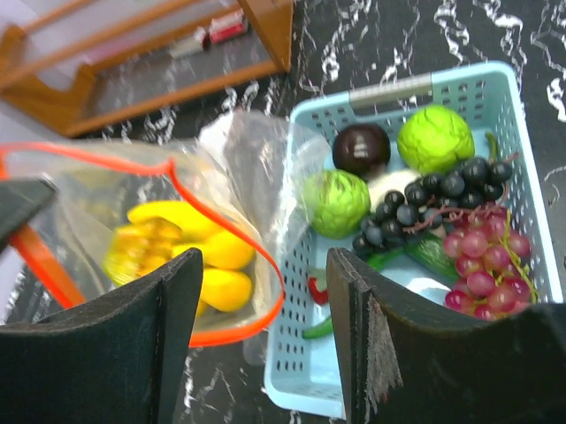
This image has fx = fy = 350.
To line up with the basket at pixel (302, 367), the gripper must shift right.
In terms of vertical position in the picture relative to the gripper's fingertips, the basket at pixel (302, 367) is further down.
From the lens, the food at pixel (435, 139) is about 31.9 cm away.
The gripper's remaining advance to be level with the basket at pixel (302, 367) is 1.6 cm.
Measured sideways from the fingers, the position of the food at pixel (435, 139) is 15.1 cm right.
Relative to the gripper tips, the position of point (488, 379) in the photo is lower.
